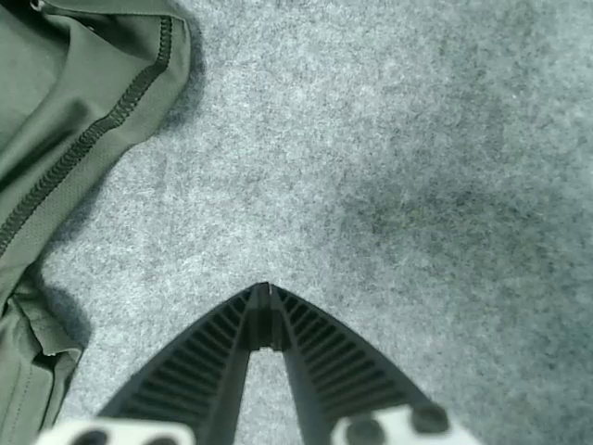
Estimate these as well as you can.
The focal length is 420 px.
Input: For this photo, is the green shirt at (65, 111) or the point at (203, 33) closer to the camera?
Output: the green shirt at (65, 111)
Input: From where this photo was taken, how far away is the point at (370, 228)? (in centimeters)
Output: roughly 18.4 centimetres
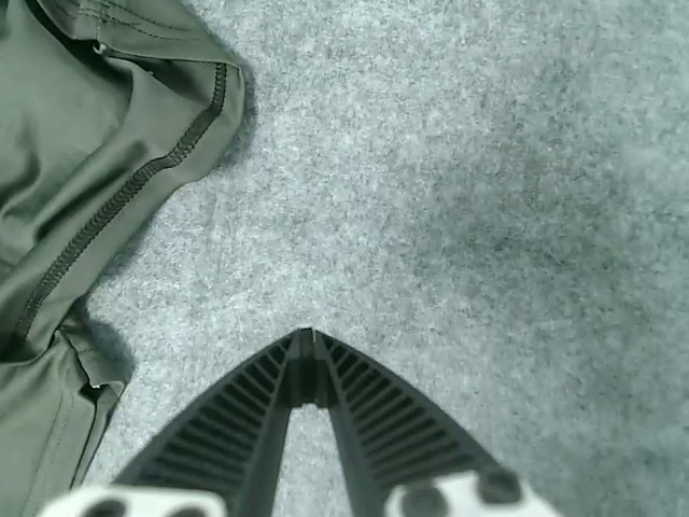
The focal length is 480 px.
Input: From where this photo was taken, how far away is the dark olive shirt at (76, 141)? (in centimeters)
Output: roughly 20.8 centimetres
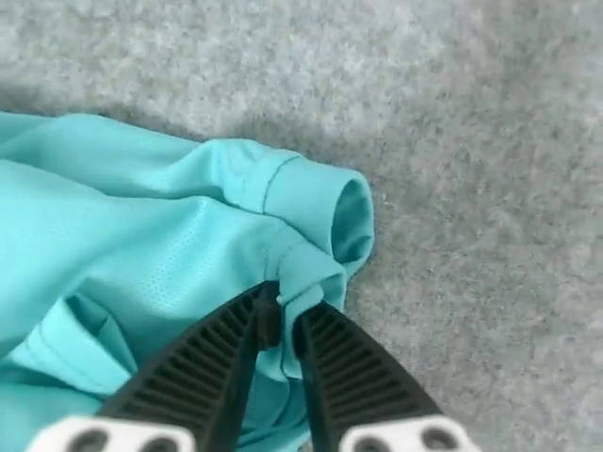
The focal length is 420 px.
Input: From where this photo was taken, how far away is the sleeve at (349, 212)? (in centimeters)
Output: roughly 13.0 centimetres
